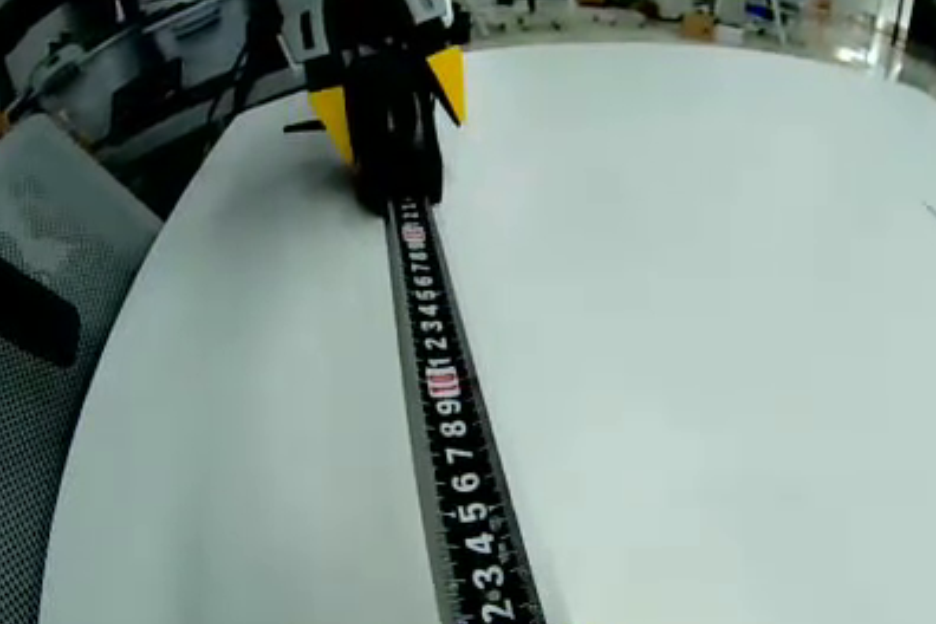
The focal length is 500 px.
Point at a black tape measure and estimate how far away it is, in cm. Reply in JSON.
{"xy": [481, 570], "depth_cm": 12.8}
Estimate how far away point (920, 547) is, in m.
0.131
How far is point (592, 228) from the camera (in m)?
0.244
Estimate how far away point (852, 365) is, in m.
0.183
